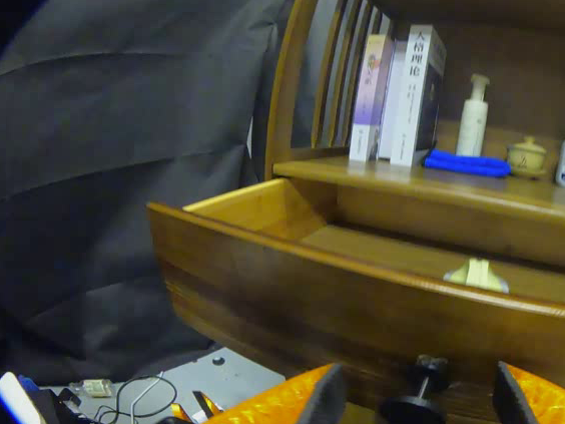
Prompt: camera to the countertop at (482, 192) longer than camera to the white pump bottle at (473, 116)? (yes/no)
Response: No.

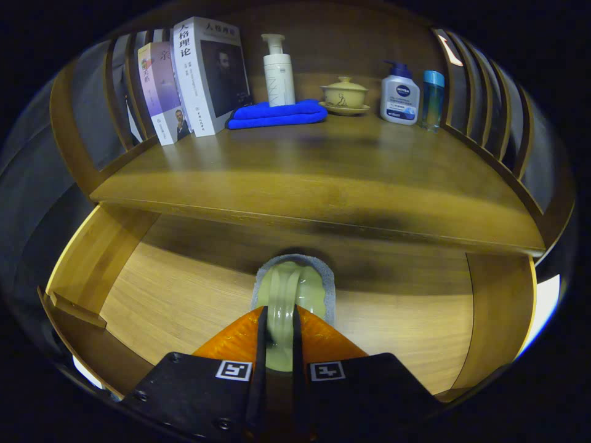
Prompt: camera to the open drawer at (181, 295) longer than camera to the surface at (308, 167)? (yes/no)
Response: Yes.

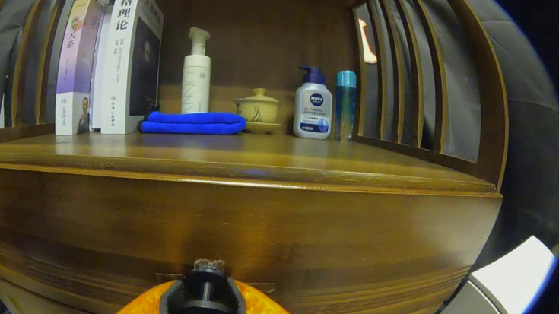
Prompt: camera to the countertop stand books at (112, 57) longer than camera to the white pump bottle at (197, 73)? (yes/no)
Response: No.

